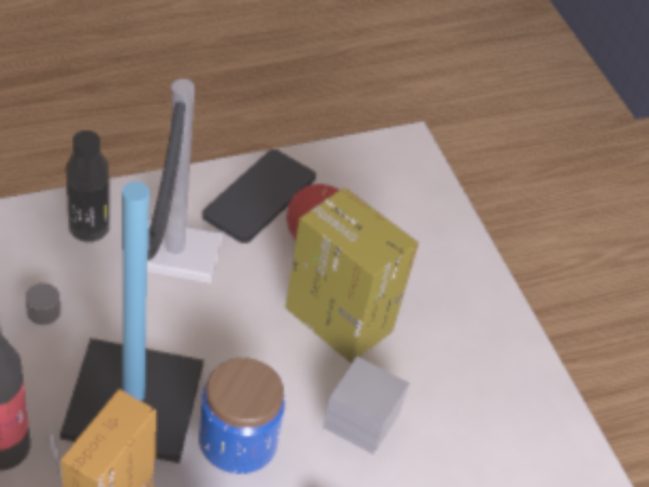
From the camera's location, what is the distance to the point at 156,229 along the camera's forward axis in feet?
3.793

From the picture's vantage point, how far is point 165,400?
48.22 inches

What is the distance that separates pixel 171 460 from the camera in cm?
119.1

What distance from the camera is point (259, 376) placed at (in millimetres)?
1159

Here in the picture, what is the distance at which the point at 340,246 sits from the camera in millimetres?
1213

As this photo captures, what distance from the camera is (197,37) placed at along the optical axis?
8.631 ft
